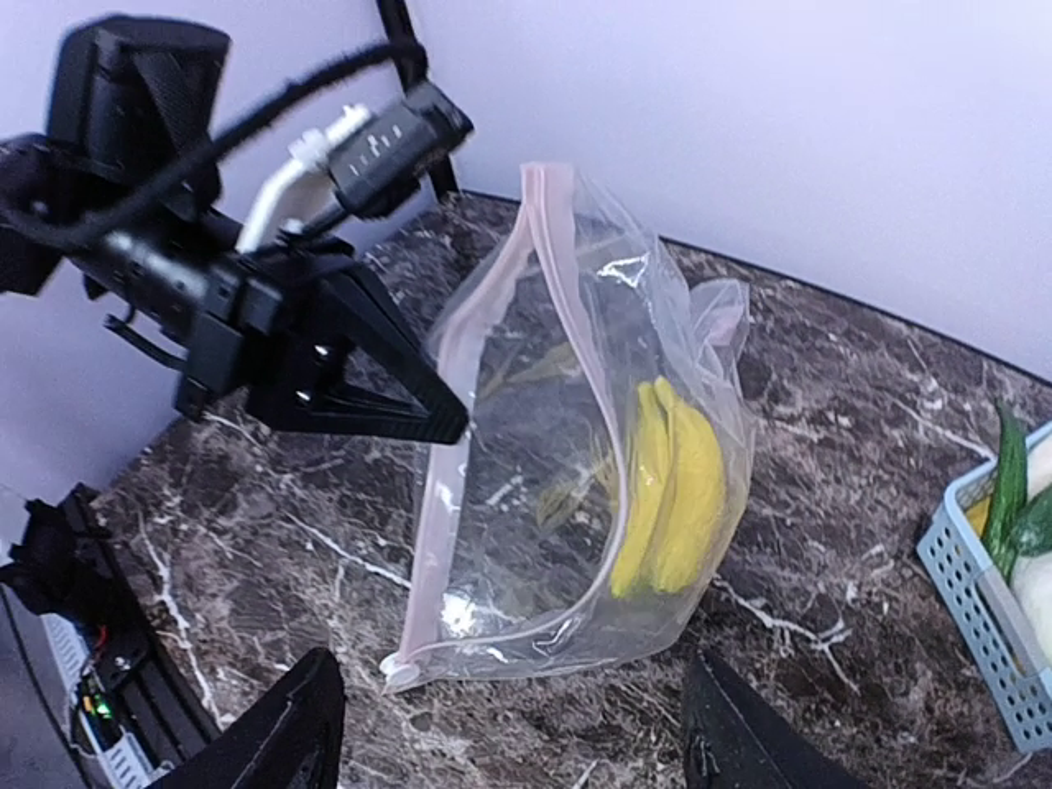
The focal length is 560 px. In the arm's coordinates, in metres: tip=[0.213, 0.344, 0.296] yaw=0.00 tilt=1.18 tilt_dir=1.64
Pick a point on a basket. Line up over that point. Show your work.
Basket: at (977, 582)
Going straight down, the gripper lands at: (587, 770)
Offset right in the image ≈ 0.276 m
Offset up in the image ≈ 0.065 m
Image right, in the arm's axes = (cos(yaw), sin(yaw)) = (cos(0.00), sin(0.00)) = (1.000, 0.000)
Image up, in the arm's axes = (-sin(yaw), cos(yaw)) = (0.000, 1.000)
Move = offset right × image right + offset up × image up = 0.276 × (1.000, 0.000) + 0.065 × (0.000, 1.000) = (0.276, 0.065) m
Target = tip + move = (0.213, 0.344) + (0.276, 0.065) = (0.489, 0.409) m
Distance to move = √(0.276² + 0.065²) = 0.284 m
Lined up already (within 0.02 m)? 0.284 ≥ 0.02, so no
